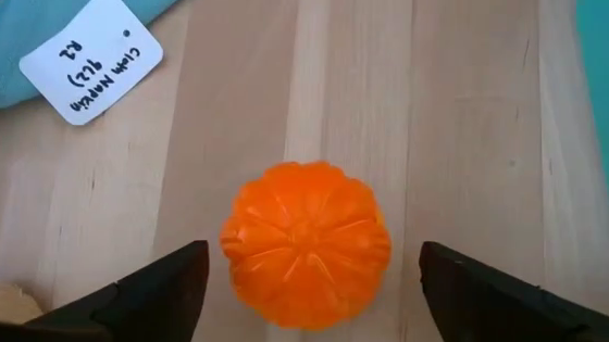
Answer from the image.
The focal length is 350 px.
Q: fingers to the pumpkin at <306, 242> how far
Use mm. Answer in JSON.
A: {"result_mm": 19}
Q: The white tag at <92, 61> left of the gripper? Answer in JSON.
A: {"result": true}
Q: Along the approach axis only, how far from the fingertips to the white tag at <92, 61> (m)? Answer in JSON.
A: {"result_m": 0.057}
